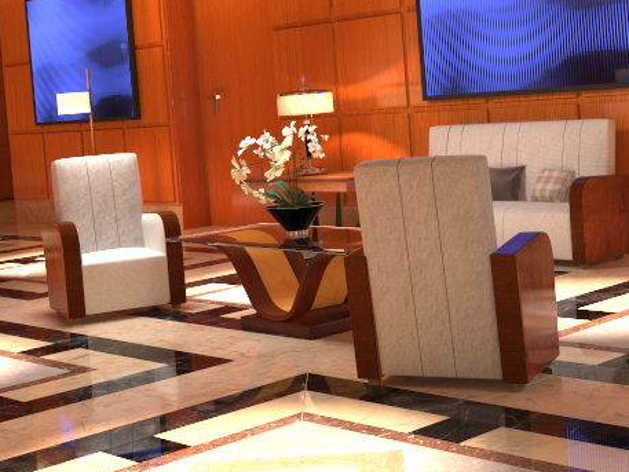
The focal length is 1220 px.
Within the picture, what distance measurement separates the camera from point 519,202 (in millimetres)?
8389

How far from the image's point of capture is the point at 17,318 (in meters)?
7.60

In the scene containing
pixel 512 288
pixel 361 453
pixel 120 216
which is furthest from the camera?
pixel 120 216

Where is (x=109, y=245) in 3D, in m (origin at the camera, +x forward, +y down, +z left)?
(7.64, 0.06, 1.29)

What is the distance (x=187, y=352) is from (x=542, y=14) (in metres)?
3.97

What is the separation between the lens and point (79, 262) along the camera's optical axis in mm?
7175

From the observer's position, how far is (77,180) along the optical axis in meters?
7.59

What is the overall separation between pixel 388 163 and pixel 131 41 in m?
7.84

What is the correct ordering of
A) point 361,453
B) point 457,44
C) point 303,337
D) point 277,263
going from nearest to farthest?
point 361,453, point 303,337, point 277,263, point 457,44

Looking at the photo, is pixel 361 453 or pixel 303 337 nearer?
pixel 361 453

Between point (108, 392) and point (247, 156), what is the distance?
6.55m

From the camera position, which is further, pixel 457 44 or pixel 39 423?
pixel 457 44

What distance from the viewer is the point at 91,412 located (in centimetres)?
512

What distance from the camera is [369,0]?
987 cm

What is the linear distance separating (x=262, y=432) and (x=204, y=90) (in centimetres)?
791

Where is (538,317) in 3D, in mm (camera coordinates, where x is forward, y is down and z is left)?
(5055, 329, -918)

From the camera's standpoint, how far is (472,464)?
13.4ft

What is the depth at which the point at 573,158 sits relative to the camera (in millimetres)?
8308

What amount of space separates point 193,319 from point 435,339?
2397 mm

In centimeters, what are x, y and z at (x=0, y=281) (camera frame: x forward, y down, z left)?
(936, 35, 241)

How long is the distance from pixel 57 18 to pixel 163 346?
302 inches

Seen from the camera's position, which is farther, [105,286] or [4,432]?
[105,286]

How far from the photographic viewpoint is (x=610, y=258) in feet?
27.2
